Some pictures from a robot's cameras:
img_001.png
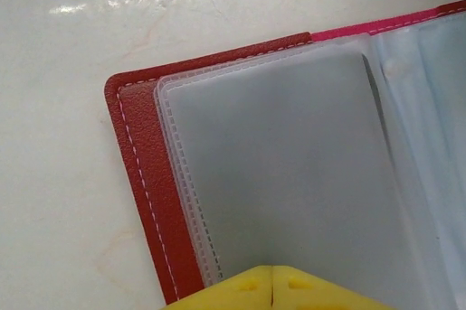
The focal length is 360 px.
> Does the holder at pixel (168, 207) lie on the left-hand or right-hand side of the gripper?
The holder at pixel (168, 207)? left.
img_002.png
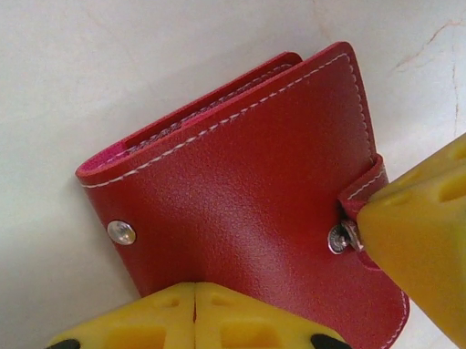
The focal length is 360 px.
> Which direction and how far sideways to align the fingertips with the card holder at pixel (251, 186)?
My estimate is 0.014 m right.
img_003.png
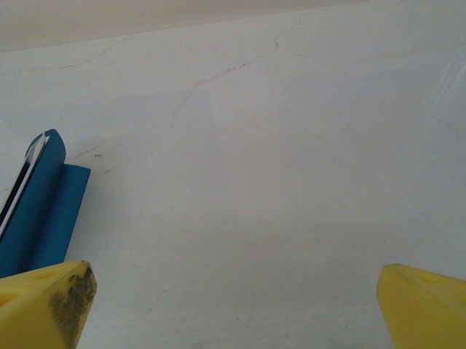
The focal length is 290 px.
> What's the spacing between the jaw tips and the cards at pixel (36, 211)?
Around 0.153 m to the cards at pixel (36, 211).
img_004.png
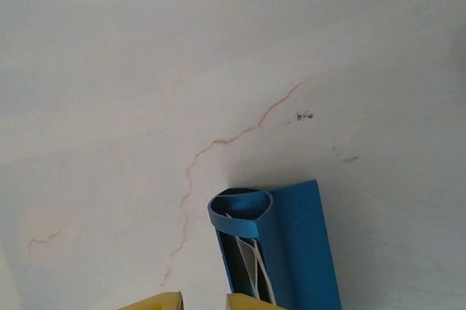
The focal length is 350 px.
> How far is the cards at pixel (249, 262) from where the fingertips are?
I estimate 0.037 m.
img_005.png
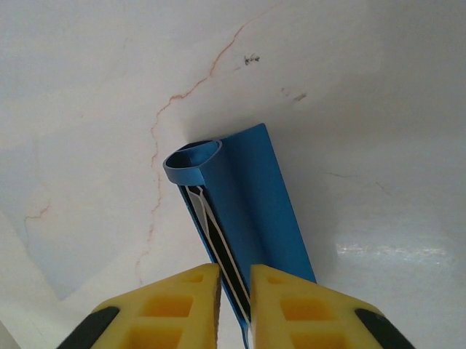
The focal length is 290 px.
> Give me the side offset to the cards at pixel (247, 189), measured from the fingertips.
0.005 m right to line up with the cards at pixel (247, 189).
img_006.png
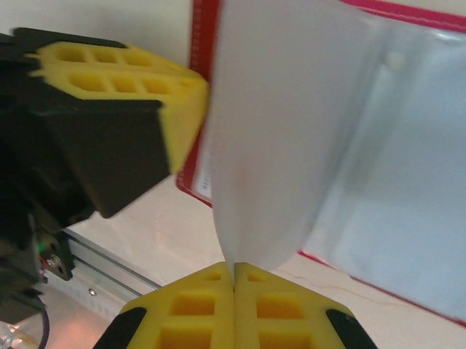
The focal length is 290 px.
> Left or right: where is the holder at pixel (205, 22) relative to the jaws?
Left!
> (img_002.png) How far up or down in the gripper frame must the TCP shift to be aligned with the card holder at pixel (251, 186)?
About 0.029 m up.
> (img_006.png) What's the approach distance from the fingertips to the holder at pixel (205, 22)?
0.067 m more.
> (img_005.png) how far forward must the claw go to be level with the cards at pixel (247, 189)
0.038 m more.
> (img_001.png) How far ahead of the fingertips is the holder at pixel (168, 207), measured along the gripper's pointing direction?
0.012 m ahead.
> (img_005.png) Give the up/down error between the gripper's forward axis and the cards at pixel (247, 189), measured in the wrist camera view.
Nudge it 0.012 m up.
